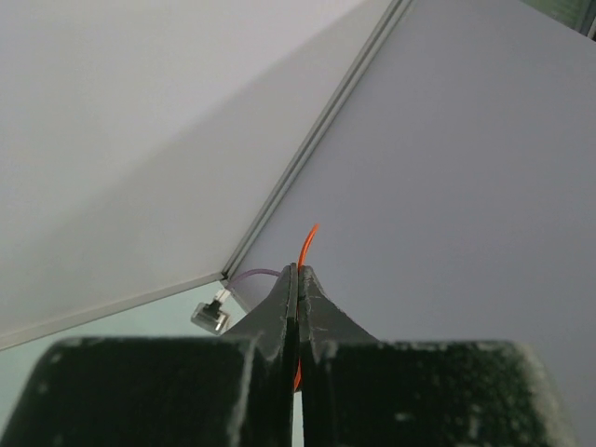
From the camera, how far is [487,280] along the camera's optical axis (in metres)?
0.763

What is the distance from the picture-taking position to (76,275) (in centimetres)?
67.4

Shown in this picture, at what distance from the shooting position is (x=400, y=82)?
0.824m

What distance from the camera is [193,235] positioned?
0.871 meters

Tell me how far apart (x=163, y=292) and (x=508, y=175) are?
0.833 meters

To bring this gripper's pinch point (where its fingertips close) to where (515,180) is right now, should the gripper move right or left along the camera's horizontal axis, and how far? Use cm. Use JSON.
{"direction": "right", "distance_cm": 42.9}

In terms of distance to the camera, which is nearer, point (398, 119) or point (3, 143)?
point (3, 143)

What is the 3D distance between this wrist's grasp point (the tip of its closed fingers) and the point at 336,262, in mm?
810

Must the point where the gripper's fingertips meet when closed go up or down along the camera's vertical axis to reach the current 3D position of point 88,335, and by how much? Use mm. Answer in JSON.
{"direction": "down", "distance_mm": 201}

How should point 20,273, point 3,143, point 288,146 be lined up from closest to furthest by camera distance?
1. point 3,143
2. point 20,273
3. point 288,146

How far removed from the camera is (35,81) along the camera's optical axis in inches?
16.17

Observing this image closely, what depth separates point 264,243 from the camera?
1064mm

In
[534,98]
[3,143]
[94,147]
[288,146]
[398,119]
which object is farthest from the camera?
[288,146]

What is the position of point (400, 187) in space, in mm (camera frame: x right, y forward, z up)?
(231, 843, 90)

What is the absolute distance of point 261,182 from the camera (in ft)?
3.070

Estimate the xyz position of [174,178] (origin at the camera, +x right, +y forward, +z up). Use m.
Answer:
(-0.239, 0.686, 0.091)

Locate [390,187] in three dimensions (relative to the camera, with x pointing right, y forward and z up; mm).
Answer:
(210, 855, 91)

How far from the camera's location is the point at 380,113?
2.798ft

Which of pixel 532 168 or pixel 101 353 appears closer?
pixel 101 353

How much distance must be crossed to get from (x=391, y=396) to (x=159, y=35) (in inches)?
21.99

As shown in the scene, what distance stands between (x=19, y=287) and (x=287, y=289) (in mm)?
672

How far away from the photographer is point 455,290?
798 millimetres

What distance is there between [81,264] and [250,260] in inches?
19.88

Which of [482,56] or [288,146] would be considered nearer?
[482,56]

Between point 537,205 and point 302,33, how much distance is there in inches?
22.02

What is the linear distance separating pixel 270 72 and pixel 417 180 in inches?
15.60

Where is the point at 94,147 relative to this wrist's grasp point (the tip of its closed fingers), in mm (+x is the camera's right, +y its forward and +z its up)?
(-296, 370, 131)
